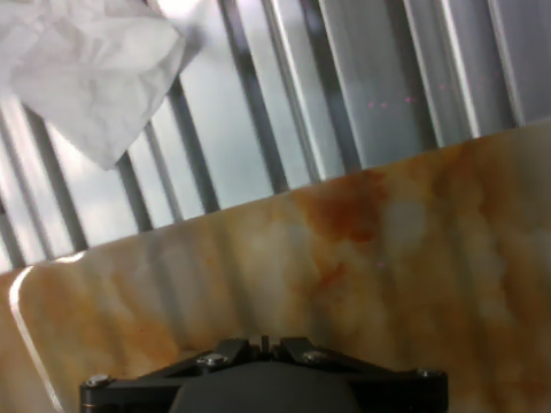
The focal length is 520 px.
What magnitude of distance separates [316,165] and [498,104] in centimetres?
9.5

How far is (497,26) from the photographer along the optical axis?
25.2cm

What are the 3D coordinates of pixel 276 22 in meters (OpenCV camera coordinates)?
(0.000, -0.093, 0.262)

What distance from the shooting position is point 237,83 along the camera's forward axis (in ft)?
0.884

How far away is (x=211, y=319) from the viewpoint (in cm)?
29.3

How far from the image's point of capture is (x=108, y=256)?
293mm

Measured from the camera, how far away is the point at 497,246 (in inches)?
10.57

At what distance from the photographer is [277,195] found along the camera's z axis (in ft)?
0.906

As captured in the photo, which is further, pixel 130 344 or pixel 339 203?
pixel 130 344

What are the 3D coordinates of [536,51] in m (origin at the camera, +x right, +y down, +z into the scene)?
(0.126, -0.075, 0.252)

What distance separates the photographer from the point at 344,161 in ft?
0.890

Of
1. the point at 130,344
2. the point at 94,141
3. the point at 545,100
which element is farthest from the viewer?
the point at 130,344

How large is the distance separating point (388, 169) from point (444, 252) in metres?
0.053

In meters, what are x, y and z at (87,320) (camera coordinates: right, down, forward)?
(-0.109, 0.066, 0.301)

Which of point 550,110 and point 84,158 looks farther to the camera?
point 84,158

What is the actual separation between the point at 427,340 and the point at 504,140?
112 mm

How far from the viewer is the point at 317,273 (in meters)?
0.281

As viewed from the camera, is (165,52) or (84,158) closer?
(165,52)

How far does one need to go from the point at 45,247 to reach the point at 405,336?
208 mm

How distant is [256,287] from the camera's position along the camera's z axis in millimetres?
287

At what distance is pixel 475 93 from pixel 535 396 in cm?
16.5

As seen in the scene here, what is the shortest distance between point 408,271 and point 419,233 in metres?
0.021

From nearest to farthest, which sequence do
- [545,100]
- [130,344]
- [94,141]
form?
[545,100]
[94,141]
[130,344]
